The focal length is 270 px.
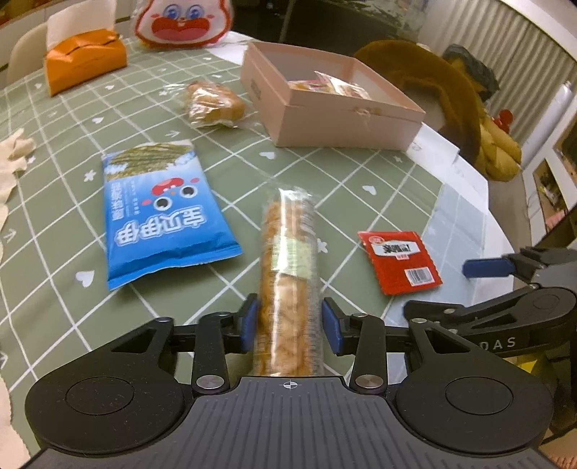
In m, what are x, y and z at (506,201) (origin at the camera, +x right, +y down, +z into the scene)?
(2.399, -0.412, 2.233)

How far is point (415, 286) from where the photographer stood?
0.20 meters

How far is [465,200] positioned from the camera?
32.5 cm

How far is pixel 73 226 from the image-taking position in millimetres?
168

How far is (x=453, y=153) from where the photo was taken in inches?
15.68

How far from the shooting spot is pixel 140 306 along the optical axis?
0.15m

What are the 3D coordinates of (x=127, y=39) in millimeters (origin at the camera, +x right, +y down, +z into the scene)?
(-366, -454, 403)

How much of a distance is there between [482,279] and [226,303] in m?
0.26

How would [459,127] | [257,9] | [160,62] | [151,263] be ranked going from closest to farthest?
1. [151,263]
2. [160,62]
3. [459,127]
4. [257,9]

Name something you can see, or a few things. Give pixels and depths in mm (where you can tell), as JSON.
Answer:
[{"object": "orange tissue pouch", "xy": [84, 62]}, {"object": "pink box", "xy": [343, 126], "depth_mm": 282}, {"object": "blue snack bag", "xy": [162, 213], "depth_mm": 178}, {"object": "long clear-wrapped biscuit roll", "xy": [288, 274]}, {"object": "cartoon-face bag", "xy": [184, 21], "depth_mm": 385}, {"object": "green checked tablecloth", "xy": [343, 180], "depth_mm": 269}]

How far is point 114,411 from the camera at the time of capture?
42 millimetres

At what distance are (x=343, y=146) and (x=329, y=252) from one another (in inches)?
6.20

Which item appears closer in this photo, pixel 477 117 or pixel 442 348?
pixel 442 348

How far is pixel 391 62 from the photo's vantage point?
0.66 meters

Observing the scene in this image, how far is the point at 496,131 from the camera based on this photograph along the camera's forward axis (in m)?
1.54

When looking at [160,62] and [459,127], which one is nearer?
[160,62]

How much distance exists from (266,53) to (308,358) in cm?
41.0

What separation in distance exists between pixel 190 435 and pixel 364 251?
0.662 feet
